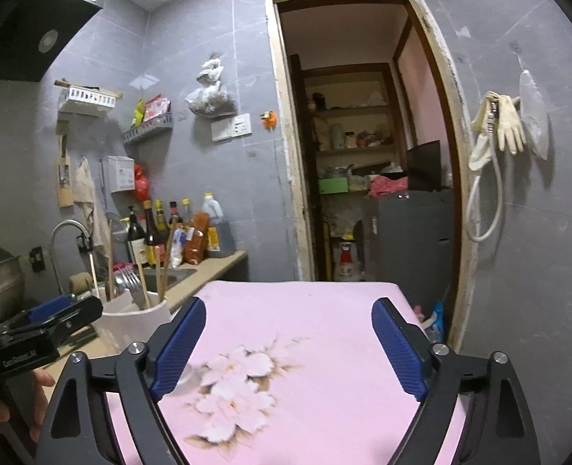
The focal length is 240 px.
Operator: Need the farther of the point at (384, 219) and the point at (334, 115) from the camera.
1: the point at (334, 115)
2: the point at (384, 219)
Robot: 1
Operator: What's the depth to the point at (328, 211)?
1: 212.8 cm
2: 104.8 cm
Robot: 1
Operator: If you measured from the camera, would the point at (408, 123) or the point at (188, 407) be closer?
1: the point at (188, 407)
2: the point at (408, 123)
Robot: 1
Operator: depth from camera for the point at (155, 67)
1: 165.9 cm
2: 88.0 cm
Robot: 2
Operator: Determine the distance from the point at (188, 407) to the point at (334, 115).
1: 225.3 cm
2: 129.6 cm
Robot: 1
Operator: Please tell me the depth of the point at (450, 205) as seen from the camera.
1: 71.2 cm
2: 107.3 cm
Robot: 2
